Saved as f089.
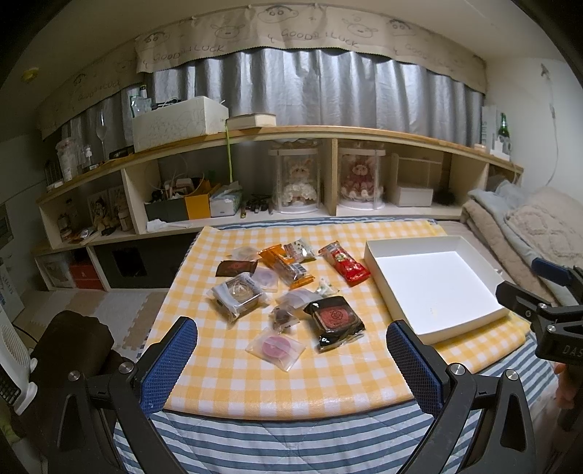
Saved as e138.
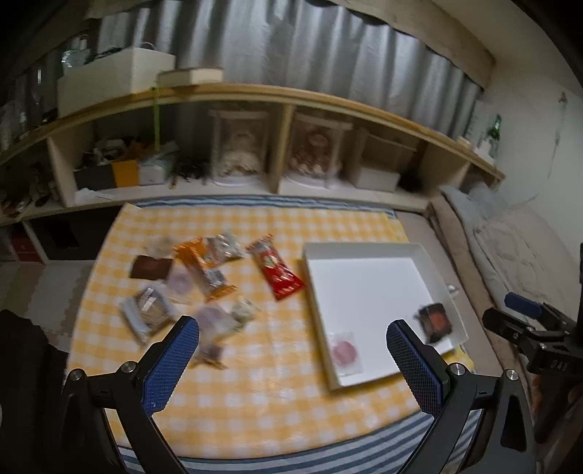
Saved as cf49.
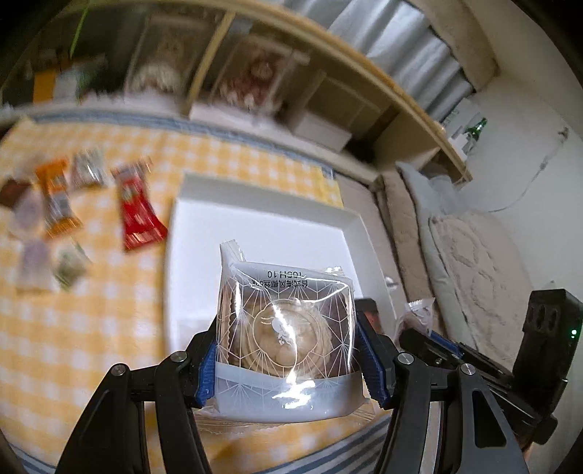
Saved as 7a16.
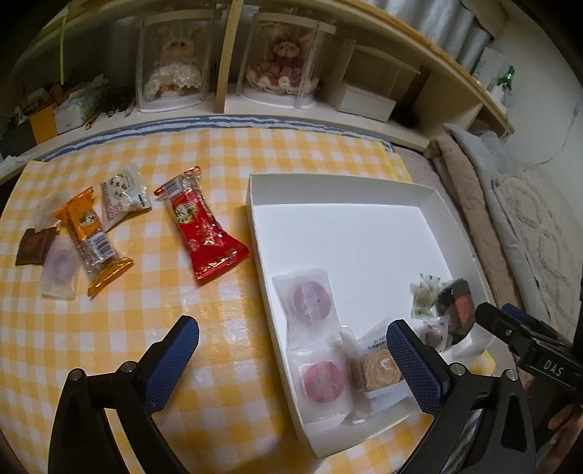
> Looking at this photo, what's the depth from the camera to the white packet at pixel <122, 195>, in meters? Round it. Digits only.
0.20
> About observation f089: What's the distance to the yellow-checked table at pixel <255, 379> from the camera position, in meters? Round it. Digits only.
0.31
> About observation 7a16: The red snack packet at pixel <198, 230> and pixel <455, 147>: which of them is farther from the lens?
pixel <455, 147>
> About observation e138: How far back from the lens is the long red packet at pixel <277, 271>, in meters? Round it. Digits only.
0.43
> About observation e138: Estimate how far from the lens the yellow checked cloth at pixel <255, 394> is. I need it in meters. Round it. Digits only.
0.29
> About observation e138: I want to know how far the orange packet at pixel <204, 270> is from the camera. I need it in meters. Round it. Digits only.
0.39
